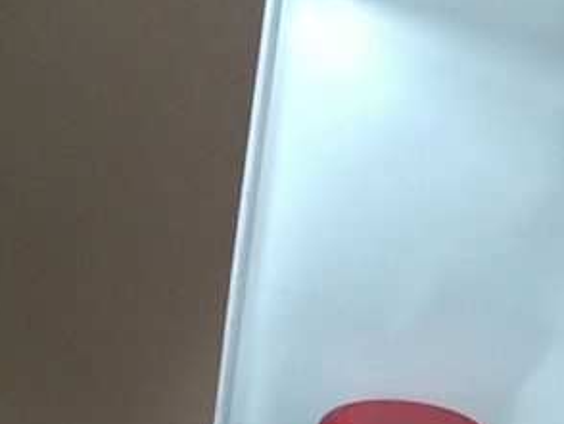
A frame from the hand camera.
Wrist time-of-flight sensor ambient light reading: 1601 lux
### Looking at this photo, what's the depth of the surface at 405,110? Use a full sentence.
Measured from the camera, the surface at 405,110 is 23.1 cm away.

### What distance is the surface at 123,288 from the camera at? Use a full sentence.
Seen from the camera, the surface at 123,288 lies at a depth of 34.3 cm.

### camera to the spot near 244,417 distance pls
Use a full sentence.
The spot near 244,417 has a depth from the camera of 23.8 cm.

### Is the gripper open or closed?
It can't be told from this photo, because no gripper fingers can be clearly made out.

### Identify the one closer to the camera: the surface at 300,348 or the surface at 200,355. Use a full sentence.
Between the surface at 300,348 and the surface at 200,355, the one that comes first in depth is the surface at 300,348.

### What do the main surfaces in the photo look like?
There is a plain brown area on the left and a smooth, shiny white surface on the right.

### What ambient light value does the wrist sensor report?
1601 lux

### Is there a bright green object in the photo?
No, nothing bright green is in view.

